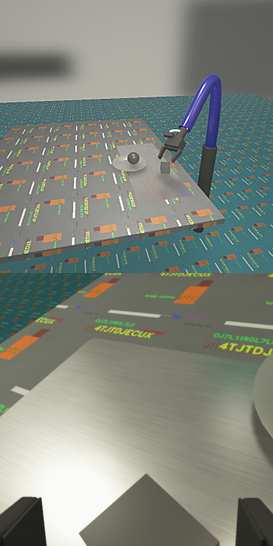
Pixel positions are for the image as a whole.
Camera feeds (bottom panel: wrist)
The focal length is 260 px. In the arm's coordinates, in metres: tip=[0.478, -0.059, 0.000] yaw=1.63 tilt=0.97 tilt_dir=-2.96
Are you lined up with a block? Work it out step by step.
Block: pixel (148, 530)
Spot straight below the gripper: (152, 542)
Gap right in the image ≈ -0.003 m
Gap up in the image ≈ 0.006 m
Image right, in the arm's axes = (cos(yaw), sin(yaw)) = (cos(1.63), sin(1.63)) = (-0.059, 0.998)
Image up, in the arm's axes = (-sin(yaw), cos(yaw)) = (-0.998, -0.059)
Move = gap right · image right + gap up · image up = -0.003 · (-0.059, 0.998) + 0.006 · (-0.998, -0.059) = (-0.006, -0.003) m
New position = tip + move = (0.478, -0.059) + (-0.006, -0.003) = (0.472, -0.062) m
Distance to move = √((-0.006)² + (-0.003)²) = 0.007 m
Lined up (within 0.02 m)? 0.007 < 0.02, so yes
